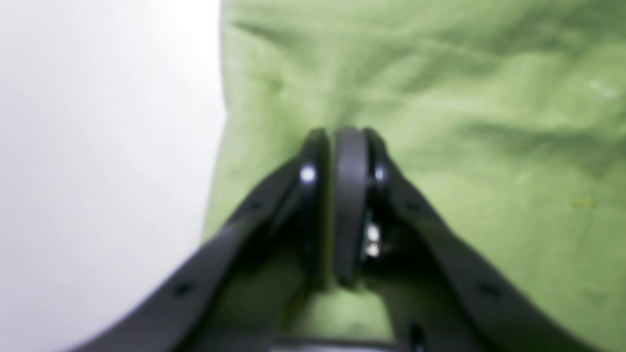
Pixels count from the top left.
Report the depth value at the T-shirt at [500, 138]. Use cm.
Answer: 12.0 centimetres
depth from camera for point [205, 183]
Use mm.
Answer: 123 millimetres
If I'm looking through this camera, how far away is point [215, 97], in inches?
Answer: 4.7 inches
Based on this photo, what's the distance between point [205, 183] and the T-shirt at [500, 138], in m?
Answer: 0.104 metres
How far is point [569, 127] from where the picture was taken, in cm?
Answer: 11.7 centimetres
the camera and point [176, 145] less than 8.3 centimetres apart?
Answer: no
